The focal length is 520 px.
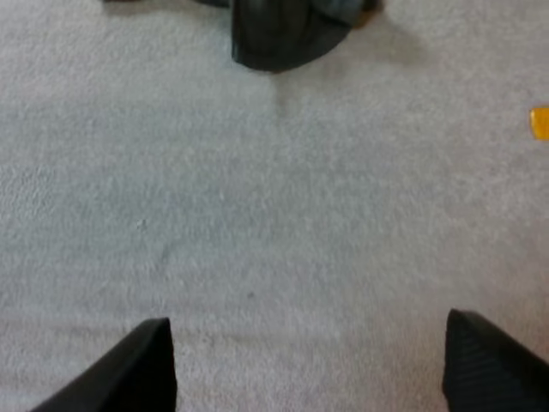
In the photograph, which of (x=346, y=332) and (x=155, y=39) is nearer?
(x=346, y=332)

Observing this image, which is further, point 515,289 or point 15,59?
point 15,59

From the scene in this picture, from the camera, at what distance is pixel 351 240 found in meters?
0.399

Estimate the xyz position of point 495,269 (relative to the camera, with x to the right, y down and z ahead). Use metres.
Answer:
(0.154, 0.040, 0.378)

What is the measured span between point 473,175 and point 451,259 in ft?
0.232

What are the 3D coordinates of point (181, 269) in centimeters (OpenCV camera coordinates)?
(-7.8, 4.4, 40.8)

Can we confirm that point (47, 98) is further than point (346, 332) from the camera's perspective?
Yes

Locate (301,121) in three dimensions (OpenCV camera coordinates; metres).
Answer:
(0.018, -0.078, 0.441)

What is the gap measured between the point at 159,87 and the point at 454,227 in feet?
0.918

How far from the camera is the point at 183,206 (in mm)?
427

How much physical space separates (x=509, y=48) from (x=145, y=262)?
34.9cm

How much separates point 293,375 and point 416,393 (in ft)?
0.276

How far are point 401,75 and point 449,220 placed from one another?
0.438 ft

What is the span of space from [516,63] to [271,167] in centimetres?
22.1

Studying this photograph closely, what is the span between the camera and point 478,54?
0.443 m

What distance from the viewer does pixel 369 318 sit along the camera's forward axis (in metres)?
0.377

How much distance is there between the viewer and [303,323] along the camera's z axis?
0.382 meters

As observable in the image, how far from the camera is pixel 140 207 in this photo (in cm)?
43.2

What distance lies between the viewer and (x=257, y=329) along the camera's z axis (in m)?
0.385

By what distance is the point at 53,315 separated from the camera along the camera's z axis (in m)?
0.408

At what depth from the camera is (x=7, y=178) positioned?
45.8cm
